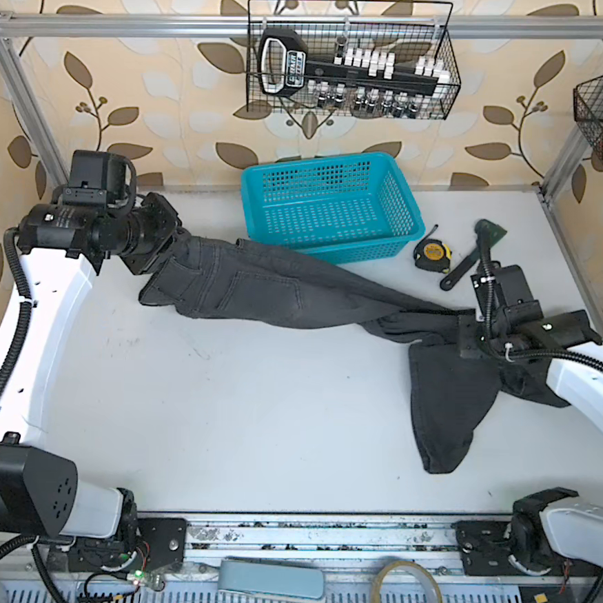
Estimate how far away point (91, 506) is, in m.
0.583
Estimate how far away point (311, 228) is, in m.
1.160
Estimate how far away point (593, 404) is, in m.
0.523
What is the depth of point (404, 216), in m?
1.080
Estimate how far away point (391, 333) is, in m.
0.884
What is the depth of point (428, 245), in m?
1.074
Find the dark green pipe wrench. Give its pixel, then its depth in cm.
(490, 231), 112.9 cm
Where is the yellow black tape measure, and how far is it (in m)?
(432, 254), 1.066 m
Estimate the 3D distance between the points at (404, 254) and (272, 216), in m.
0.311
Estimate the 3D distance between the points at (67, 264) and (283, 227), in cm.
70.9
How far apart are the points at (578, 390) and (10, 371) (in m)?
0.555
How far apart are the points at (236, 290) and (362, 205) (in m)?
0.508
